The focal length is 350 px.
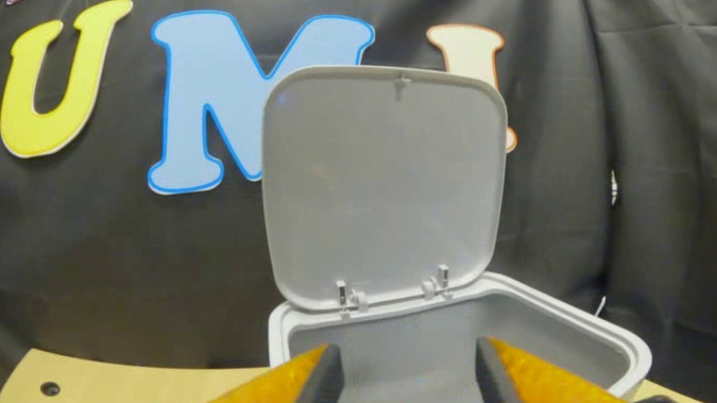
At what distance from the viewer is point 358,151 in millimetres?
254

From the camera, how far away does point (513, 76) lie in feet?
2.126

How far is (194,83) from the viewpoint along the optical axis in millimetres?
481

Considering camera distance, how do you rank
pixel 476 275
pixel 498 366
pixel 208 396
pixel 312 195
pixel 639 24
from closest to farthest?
pixel 498 366, pixel 312 195, pixel 476 275, pixel 208 396, pixel 639 24

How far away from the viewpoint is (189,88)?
1.575 feet

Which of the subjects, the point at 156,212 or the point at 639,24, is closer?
the point at 156,212

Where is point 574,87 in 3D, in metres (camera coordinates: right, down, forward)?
(0.544, -0.335, 0.699)

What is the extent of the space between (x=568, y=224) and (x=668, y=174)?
1.034 ft

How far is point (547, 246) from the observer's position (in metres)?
0.719

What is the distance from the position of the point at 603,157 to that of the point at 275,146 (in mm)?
892

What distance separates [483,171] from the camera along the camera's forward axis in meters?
0.293

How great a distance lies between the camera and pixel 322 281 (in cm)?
26.5

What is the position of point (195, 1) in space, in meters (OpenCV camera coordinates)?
(-0.307, -0.398, 0.460)

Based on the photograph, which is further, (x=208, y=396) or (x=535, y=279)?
(x=535, y=279)

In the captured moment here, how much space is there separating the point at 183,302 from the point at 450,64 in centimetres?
70.9

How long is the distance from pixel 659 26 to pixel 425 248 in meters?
0.975

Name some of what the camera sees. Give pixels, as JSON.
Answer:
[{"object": "grey bin", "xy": [622, 357]}]

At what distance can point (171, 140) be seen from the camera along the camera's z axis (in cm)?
48.4
